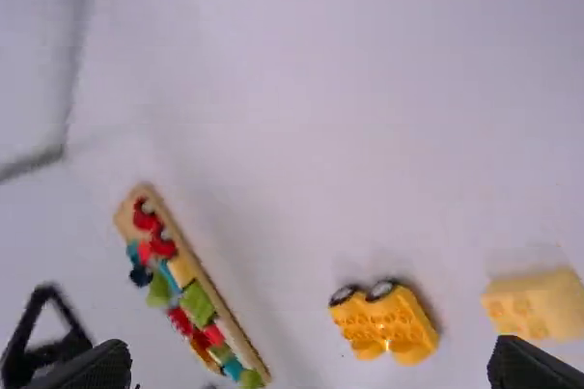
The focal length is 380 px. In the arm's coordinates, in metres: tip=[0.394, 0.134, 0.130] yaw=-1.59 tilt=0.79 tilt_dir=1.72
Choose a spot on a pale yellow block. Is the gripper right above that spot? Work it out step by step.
Pale yellow block: pixel (542, 305)
Going straight down, the gripper lands at: (540, 164)
Gap right in the picture ~ 0.026 m
Gap up in the picture ~ -0.071 m
Picture right, in the arm's axes = (cos(yaw), sin(yaw)) = (cos(-1.59), sin(-1.59)) = (-0.019, -1.000)
Picture up, in the arm's axes = (-sin(yaw), cos(yaw)) = (1.000, -0.019)
Move = gap right * picture right + gap up * picture up = 0.026 * (-0.019, -1.000) + (-0.071) * (1.000, -0.019) = (-0.071, -0.025) m
New position = tip + move = (0.394, 0.134) + (-0.071, -0.025) = (0.323, 0.109) m
Distance to move = sqrt((-0.071)**2 + (-0.025)**2) = 0.075 m
Lined up (within 0.02 m)? 0.075 >= 0.02, so no
